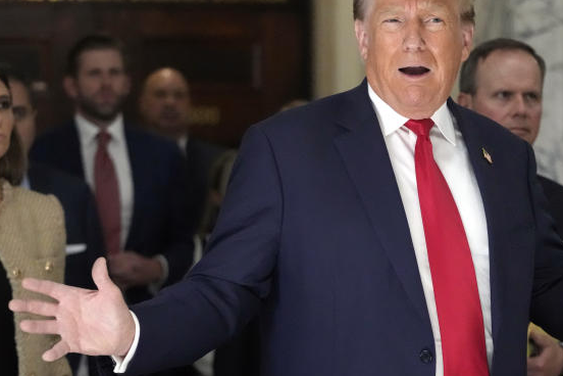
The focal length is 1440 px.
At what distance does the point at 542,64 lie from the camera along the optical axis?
443 centimetres

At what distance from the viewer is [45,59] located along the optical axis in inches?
303

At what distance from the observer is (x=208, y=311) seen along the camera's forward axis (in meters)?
2.81

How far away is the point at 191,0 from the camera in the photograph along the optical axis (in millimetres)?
7875

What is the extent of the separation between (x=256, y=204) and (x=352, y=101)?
1.12ft

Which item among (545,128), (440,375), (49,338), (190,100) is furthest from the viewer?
(190,100)

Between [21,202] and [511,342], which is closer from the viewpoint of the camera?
[511,342]

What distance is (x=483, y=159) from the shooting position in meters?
3.13

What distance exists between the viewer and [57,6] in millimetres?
7682

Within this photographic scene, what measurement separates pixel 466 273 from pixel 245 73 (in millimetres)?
5144

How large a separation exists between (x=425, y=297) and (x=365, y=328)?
0.46 ft

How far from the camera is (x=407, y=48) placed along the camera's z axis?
308 cm

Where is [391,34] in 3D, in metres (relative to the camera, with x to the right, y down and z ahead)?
(0.24, -0.33, 3.11)

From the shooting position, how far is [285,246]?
2960 mm

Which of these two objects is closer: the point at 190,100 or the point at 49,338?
the point at 49,338

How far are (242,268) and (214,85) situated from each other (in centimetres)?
510

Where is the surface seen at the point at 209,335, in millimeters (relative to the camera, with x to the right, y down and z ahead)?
(-139, 285, 2789)

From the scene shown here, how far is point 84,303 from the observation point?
101 inches

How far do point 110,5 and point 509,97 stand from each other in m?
3.90

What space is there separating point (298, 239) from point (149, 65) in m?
5.03

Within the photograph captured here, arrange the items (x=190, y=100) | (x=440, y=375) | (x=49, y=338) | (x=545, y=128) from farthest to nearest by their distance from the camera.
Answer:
(x=190, y=100) > (x=545, y=128) > (x=49, y=338) > (x=440, y=375)

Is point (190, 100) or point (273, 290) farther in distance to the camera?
point (190, 100)

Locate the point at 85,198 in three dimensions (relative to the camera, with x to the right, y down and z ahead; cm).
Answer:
(-67, 4, 497)
